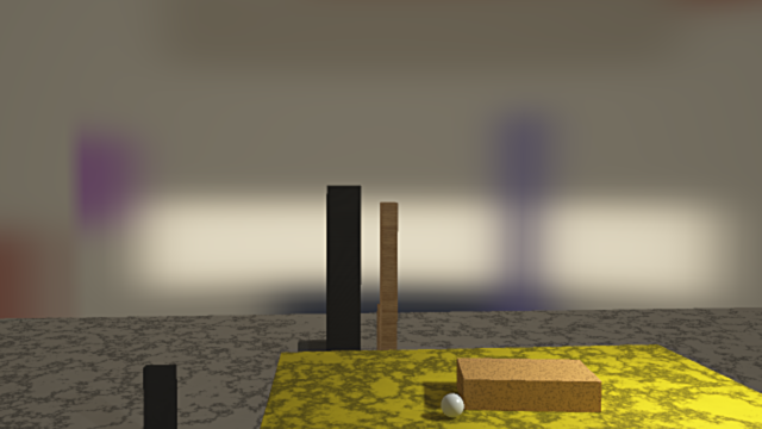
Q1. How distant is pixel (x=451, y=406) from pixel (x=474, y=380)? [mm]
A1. 73 millimetres

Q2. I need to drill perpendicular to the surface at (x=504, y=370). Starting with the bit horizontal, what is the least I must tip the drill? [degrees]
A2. 90°

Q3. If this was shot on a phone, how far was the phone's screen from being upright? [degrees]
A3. 3°

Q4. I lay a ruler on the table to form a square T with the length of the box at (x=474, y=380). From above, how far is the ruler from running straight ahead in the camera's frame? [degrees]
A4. 2°

